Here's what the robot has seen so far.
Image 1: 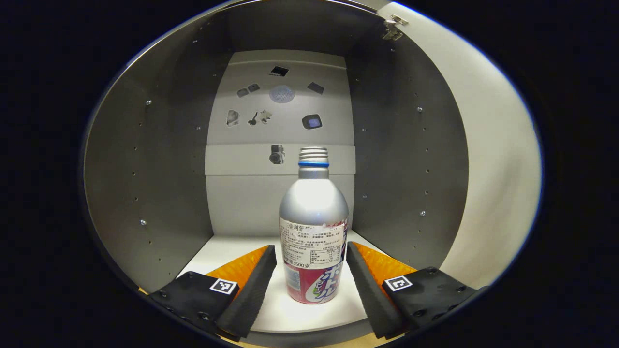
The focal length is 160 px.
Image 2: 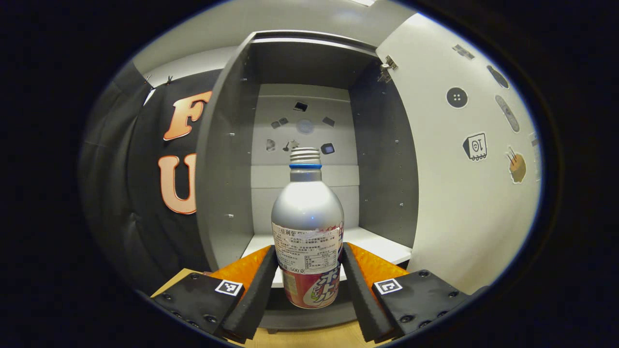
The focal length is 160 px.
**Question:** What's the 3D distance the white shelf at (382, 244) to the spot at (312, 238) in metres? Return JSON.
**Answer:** {"value_m": 0.300}

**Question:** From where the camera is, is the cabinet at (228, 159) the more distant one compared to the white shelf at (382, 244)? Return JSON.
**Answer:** {"value": false}

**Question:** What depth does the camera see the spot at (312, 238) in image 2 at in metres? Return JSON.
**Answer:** {"value_m": 0.099}

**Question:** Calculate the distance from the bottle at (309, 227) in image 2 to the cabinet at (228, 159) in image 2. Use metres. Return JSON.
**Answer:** {"value_m": 0.223}

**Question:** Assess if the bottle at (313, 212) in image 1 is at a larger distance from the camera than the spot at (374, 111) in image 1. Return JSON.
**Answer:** {"value": false}

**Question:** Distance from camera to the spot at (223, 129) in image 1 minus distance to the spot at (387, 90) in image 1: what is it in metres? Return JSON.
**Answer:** {"value_m": 0.079}

